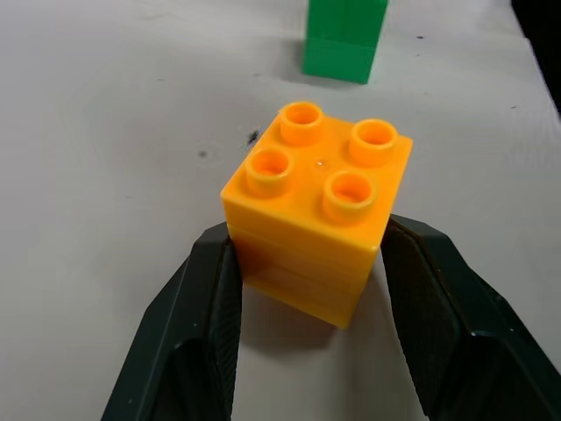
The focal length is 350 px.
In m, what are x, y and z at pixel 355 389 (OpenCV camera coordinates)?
(0.019, 0.045, 0.086)

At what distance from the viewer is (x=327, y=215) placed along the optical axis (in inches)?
2.73

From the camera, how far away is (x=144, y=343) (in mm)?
60

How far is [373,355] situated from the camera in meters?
0.09

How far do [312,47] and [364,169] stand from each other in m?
0.09

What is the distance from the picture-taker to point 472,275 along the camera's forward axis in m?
0.07

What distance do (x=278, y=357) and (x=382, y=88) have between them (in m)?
0.12

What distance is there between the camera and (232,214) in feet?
0.25

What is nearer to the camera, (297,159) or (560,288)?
(297,159)

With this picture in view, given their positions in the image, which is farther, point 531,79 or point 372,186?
point 531,79

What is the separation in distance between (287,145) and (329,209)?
2.2 centimetres

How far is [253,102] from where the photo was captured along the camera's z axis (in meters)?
0.15

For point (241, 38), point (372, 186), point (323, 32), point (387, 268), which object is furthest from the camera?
point (241, 38)

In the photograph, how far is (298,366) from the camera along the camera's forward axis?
0.09 meters

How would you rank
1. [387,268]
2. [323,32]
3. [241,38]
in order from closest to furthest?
1. [387,268]
2. [323,32]
3. [241,38]

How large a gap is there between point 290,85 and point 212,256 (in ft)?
0.34

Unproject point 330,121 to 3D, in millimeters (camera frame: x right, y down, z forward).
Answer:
(12, -22, 86)

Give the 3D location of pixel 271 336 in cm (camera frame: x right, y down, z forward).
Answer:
(-0.3, 3.3, 9.2)

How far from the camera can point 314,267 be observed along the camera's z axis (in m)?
0.08

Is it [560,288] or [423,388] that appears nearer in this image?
[423,388]

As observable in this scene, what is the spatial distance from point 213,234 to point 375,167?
0.139 ft

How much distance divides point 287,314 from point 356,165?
0.147 ft

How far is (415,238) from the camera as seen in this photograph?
0.267 ft
